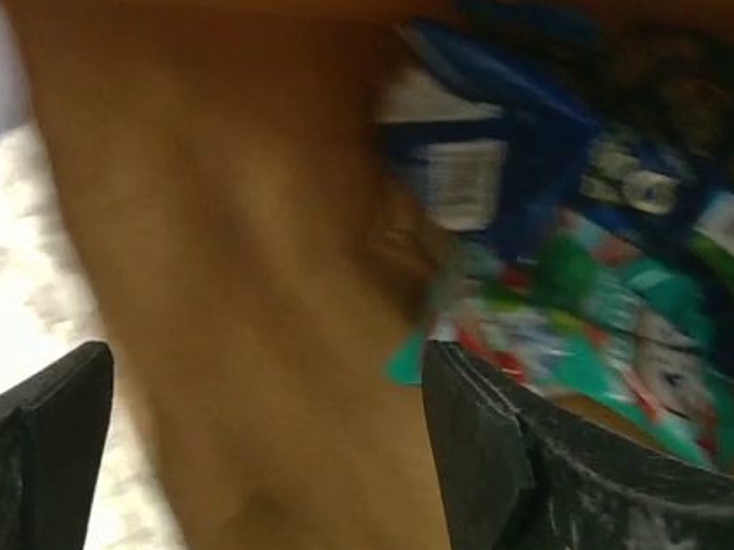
**Which side should I shove the dark blue packet @ 521,146 from, left or right, so it slides out of the frame across the more distant side edge?**
right

**Panning which way, right or left, would be a mistake if you want the dark blue packet @ 521,146 centred in the shot?**
left

**If only the teal packet @ 608,346 can be moved, which way, left or right, should it go in the camera image to line up with the gripper?**
left

